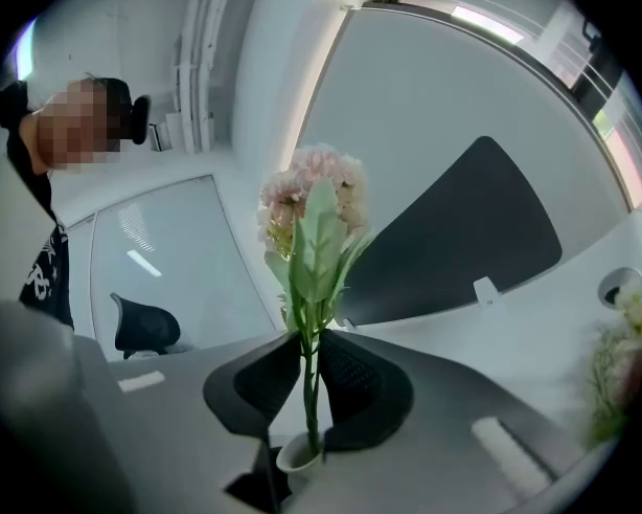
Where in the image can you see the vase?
(298, 462)

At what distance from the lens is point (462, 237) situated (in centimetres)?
22.9

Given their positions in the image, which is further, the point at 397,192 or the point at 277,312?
the point at 277,312

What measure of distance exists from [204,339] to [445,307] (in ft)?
3.566

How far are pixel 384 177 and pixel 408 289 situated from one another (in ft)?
1.184

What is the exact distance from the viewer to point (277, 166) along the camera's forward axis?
0.878m

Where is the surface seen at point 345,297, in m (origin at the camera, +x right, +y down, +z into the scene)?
(0.097, 0.162, 0.611)

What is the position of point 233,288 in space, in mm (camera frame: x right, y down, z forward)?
(-536, 197, 887)

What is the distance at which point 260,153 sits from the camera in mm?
832

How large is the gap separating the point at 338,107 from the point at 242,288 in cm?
105.4

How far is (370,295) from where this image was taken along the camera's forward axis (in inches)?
19.28

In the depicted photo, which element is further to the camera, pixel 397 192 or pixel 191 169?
pixel 191 169

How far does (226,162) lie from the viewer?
1252mm

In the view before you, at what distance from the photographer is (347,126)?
48.5 centimetres

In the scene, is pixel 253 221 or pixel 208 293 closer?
pixel 208 293

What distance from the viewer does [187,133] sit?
943 millimetres

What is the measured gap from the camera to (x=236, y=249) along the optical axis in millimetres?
986

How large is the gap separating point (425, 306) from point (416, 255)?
135 millimetres
